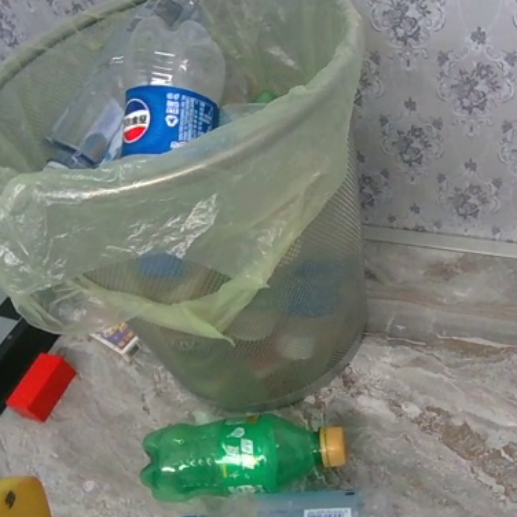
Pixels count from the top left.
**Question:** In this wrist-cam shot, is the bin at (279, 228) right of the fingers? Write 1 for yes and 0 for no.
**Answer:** 0

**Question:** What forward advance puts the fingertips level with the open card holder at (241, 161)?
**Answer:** Not in view

